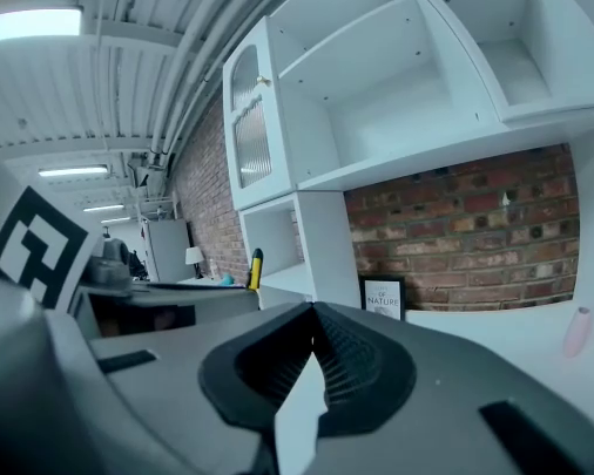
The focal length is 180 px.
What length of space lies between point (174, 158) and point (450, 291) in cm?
374.5

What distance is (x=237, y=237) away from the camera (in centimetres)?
132.6

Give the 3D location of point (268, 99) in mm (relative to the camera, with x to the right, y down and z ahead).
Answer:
(-86, -365, 389)

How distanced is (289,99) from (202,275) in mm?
2186

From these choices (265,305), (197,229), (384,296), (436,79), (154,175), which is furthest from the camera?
(154,175)

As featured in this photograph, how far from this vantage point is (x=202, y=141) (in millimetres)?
1581

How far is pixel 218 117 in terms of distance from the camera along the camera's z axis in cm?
127.2

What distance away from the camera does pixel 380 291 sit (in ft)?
1.781

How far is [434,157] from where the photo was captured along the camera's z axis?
0.248m

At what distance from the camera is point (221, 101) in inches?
47.68

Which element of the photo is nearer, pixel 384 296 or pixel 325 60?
pixel 325 60

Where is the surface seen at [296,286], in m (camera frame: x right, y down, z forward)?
(-0.003, 0.136, 0.484)

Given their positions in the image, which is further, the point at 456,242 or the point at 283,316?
the point at 456,242

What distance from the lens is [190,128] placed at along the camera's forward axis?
1849 millimetres

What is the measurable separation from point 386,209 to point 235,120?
60.5 centimetres

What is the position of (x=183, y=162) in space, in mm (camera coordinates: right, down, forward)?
(-1630, -1016, 2179)

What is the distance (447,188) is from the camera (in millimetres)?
396

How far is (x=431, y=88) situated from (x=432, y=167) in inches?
9.40

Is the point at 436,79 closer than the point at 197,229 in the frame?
Yes

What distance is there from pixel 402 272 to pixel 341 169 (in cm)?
44.7

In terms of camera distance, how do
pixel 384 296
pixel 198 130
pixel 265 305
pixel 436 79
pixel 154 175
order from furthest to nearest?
pixel 154 175 > pixel 198 130 > pixel 265 305 > pixel 384 296 > pixel 436 79

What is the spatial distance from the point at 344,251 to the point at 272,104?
18.26 inches

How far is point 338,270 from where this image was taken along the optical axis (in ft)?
1.658
